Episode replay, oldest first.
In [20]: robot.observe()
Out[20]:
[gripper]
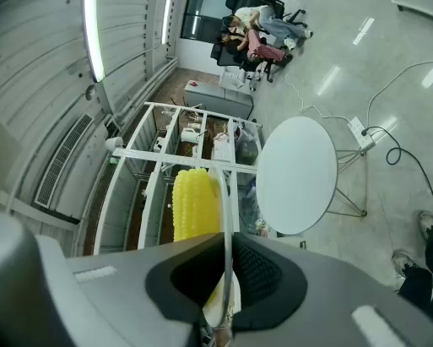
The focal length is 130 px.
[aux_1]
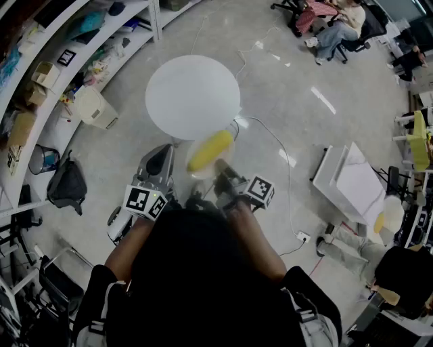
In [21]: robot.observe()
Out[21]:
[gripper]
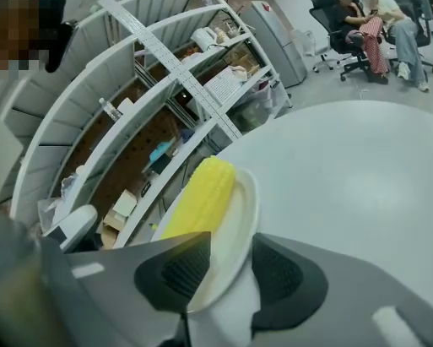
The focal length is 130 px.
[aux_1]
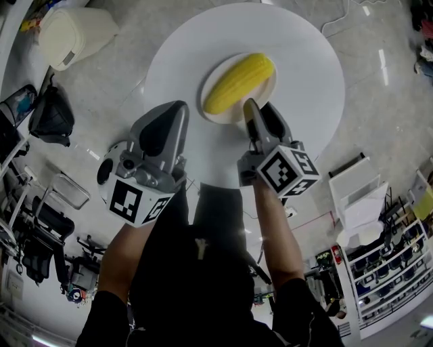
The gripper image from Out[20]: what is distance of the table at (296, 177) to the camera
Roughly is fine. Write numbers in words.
Forty-one centimetres
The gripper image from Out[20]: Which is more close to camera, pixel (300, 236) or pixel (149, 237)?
Pixel (300, 236)
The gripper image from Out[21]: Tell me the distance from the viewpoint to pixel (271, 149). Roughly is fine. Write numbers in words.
Seventeen centimetres
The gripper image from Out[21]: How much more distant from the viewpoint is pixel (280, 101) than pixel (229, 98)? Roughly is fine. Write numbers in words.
Twenty-eight centimetres
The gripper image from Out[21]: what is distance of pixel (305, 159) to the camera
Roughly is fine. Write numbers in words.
Twelve centimetres
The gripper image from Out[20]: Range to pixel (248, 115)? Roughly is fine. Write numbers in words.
Two hundred sixty-nine centimetres
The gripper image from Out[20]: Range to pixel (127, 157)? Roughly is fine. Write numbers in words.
One hundred twenty-nine centimetres
